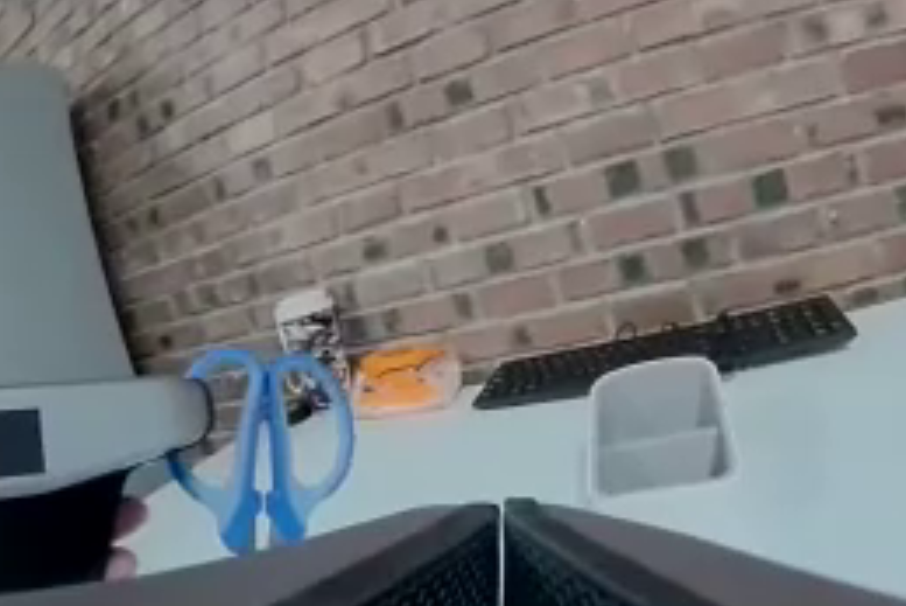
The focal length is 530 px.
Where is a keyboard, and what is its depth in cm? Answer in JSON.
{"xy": [806, 327], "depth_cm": 51.1}
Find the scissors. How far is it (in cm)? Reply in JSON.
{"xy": [285, 502], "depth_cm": 17.6}
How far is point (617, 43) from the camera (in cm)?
63.7
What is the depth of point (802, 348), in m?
0.493
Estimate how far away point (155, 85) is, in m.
0.853
